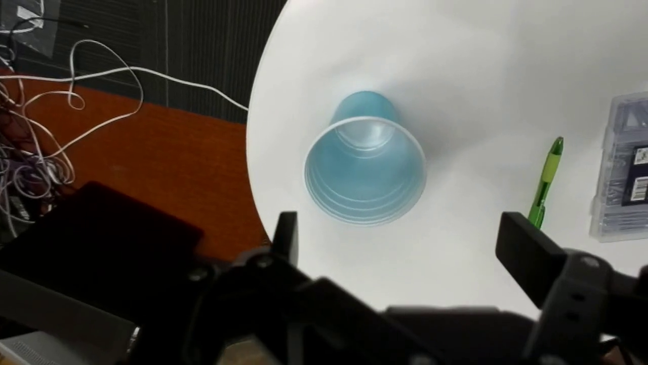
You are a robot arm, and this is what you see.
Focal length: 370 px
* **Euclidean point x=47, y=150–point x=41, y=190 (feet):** 0.6
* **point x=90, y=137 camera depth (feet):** 4.3
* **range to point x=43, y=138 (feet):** 4.3
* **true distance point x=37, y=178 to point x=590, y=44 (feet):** 5.6
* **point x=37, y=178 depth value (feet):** 4.6
